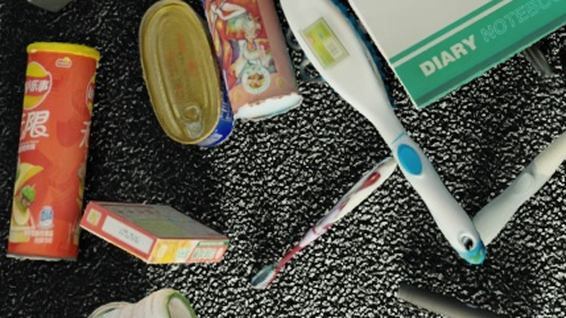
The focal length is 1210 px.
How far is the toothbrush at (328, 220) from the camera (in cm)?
115.5
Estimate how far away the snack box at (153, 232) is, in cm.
112.5
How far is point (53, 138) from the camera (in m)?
1.18
